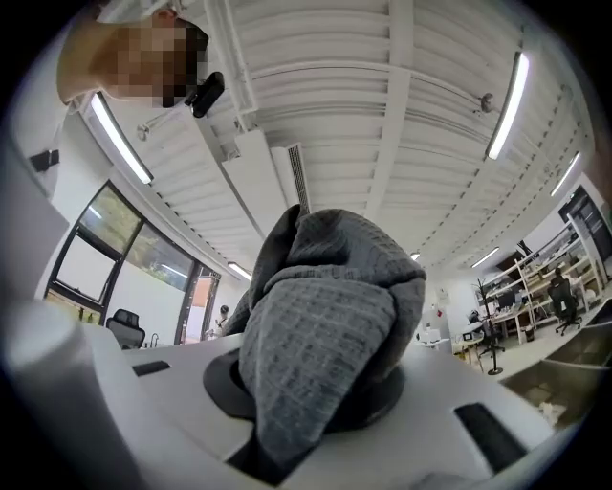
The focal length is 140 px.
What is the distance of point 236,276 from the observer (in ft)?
13.471

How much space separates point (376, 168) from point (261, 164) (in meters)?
1.296

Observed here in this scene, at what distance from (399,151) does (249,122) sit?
159.1cm

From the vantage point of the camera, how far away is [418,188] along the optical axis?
5.630 feet

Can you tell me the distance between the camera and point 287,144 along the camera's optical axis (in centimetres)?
110.9

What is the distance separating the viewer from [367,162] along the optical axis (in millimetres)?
1487

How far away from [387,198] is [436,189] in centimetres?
82.2

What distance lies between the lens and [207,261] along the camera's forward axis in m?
3.108

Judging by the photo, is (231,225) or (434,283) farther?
(434,283)

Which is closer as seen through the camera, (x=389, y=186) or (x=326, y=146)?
(x=326, y=146)

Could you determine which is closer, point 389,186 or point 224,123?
point 224,123

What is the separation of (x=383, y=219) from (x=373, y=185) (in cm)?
84.4

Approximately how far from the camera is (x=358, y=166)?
5.064 feet

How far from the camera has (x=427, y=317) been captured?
124.99 inches

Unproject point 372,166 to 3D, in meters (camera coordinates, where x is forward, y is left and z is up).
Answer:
(1.527, -0.761, 0.975)

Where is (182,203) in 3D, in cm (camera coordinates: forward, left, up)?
(188.1, 211.4, 72.1)

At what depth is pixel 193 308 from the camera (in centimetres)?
285.7

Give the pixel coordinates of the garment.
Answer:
(320, 325)
